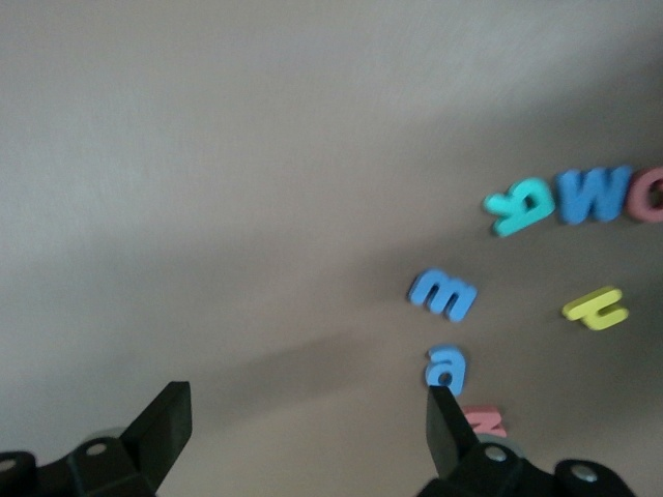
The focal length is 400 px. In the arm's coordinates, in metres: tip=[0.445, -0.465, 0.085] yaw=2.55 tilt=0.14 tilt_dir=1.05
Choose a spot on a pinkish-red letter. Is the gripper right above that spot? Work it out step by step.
Pinkish-red letter: at (485, 418)
Going straight down, the gripper lands at: (316, 317)
Offset right in the picture: about 0.112 m
Offset up in the picture: about -0.075 m
Picture right, in the arm's axes = (cos(yaw), sin(yaw)) = (cos(2.55), sin(2.55)) = (-0.830, 0.558)
Picture up, in the arm's axes = (-sin(yaw), cos(yaw)) = (-0.558, -0.830)
Move = offset right * picture right + offset up * picture up = 0.112 * (-0.830, 0.558) + (-0.075) * (-0.558, -0.830) = (-0.051, 0.125) m
Goal = tip + move = (0.445, -0.465) + (-0.051, 0.125) = (0.394, -0.340) m
Length of the move = sqrt((-0.051)^2 + 0.125^2) = 0.135 m
Lined up (within 0.02 m)? 0.135 >= 0.02, so no
